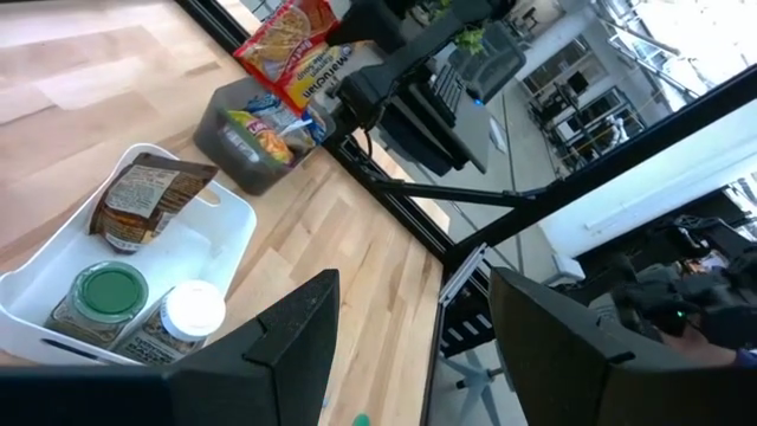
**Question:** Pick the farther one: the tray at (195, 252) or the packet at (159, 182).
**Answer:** the tray

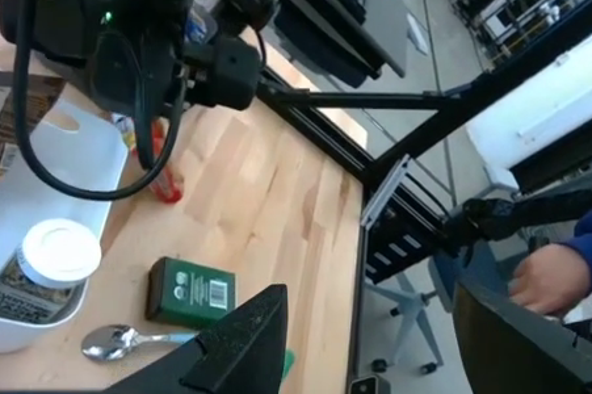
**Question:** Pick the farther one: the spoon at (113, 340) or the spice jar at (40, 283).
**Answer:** the spoon

